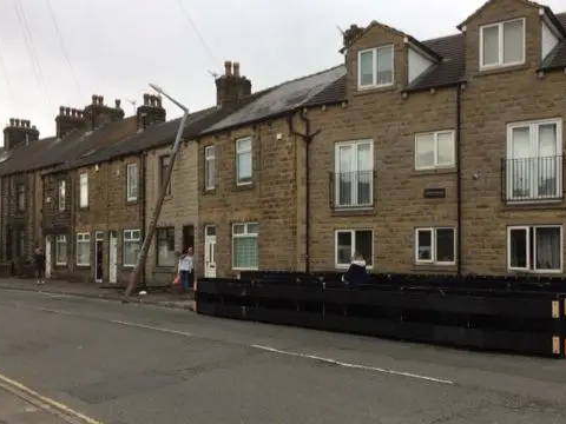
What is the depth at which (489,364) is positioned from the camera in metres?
10.3

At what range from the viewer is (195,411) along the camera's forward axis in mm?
7617

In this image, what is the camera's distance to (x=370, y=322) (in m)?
13.5

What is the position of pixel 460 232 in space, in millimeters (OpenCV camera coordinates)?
(4799, 558, 19054)

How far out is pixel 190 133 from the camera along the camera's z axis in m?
28.9

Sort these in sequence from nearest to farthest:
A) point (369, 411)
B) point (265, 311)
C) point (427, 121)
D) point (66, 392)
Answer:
point (369, 411) < point (66, 392) < point (265, 311) < point (427, 121)

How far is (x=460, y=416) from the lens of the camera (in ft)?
23.4

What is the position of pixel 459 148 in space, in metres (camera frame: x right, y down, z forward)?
(4.81, -1.72, 19.21)

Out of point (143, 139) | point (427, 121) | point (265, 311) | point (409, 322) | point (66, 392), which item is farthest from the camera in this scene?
point (143, 139)

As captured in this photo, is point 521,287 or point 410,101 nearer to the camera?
point 521,287

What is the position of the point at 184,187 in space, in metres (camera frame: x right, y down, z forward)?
(-3.98, -0.98, 28.90)

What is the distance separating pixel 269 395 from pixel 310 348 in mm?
3889

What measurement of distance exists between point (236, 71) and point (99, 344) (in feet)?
71.5

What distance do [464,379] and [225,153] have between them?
18.5m

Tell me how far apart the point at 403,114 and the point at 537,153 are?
4.11m

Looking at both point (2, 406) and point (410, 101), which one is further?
point (410, 101)

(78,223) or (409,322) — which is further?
(78,223)

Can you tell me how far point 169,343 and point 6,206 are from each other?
118 feet

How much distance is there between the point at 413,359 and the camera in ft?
35.3

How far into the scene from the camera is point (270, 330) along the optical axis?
14.8m

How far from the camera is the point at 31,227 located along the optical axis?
4252 centimetres

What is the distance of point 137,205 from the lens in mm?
32126

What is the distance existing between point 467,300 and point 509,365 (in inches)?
70.2
